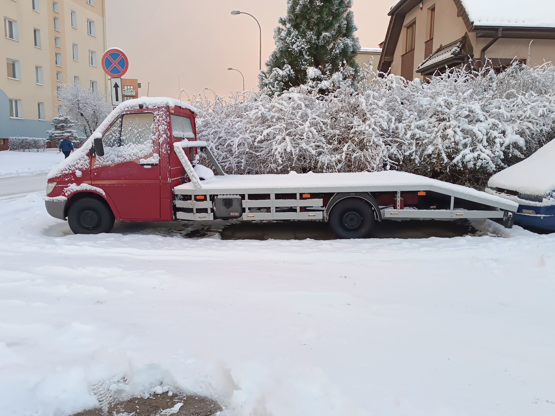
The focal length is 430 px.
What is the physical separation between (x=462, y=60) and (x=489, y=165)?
25.2ft

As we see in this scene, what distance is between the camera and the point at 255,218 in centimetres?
696

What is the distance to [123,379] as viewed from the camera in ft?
9.70

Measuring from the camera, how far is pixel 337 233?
6.94 meters

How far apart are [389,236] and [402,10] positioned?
1835cm

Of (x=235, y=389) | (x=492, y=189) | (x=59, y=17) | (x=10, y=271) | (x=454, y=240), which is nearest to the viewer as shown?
(x=235, y=389)

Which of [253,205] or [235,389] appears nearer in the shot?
[235,389]

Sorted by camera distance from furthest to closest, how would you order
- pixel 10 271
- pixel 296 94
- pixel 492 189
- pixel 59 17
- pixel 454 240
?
1. pixel 59 17
2. pixel 296 94
3. pixel 492 189
4. pixel 454 240
5. pixel 10 271

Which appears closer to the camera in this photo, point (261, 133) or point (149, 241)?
point (149, 241)

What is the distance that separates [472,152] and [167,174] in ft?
21.0

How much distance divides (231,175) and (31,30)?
1342 inches

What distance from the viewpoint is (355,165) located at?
954cm

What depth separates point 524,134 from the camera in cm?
943

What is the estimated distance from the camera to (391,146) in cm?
964

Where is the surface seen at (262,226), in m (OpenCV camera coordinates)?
(-0.29, 0.38, 8.42)

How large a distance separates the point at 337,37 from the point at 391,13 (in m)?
8.66

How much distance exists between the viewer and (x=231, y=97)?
10.7 m

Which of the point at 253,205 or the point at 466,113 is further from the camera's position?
the point at 466,113

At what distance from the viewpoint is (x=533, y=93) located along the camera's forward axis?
9.31 meters

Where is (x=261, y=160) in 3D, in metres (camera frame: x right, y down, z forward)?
(-0.38, -1.12, 10.15)

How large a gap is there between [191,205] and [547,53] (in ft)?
49.4

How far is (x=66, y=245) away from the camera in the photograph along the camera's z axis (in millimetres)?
6293

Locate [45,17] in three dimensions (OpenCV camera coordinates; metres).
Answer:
(-19.43, -16.03, 35.75)
